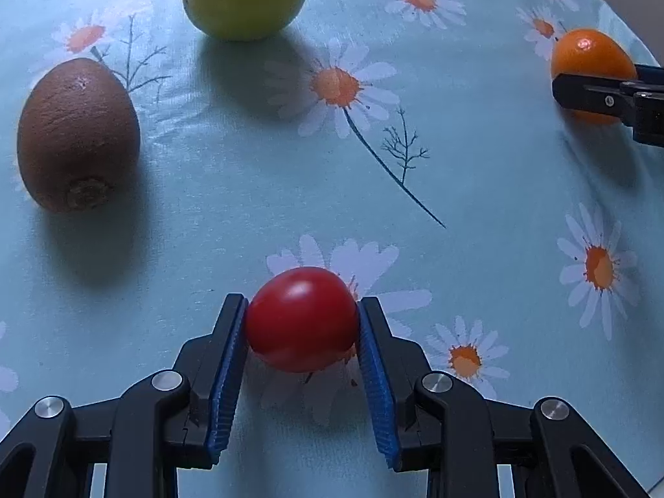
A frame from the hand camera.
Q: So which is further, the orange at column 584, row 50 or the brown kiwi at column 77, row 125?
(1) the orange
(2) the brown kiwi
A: 1
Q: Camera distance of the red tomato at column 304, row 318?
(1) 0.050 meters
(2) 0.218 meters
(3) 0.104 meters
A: 3
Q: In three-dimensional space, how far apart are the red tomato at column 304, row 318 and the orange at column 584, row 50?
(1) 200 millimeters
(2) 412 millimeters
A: 1
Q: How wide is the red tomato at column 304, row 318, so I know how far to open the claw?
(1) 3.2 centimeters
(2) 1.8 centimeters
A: 1
